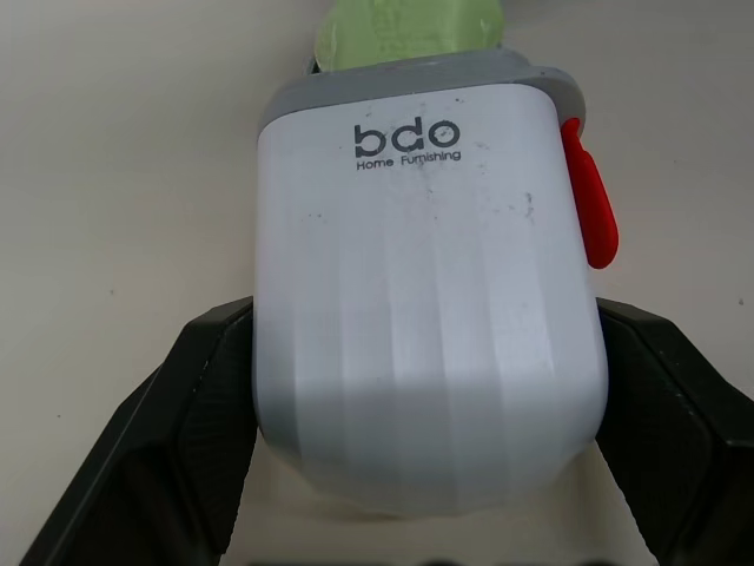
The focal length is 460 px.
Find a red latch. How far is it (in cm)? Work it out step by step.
Position in the image: (590, 195)
Edges: (573, 119), (607, 264)
Size in pixels = sqrt((607 - 573)^2 + (264 - 119)^2) = 149 px
Physical size ≈ 3.2 cm
Distance = focal length * physical size / size in pixels = 460 * 3.2 / 149 = 9.9 cm
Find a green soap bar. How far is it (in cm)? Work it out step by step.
Position in the image: (365, 32)
Edges: (319, 35), (501, 35)
Size in pixels = 501 - 319 = 182 px
Physical size ≈ 4.9 cm
Distance = focal length * physical size / size in pixels = 460 * 4.9 / 182 = 12.4 cm
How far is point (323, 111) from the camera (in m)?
0.088
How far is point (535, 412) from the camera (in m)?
0.067
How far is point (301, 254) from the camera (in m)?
0.080
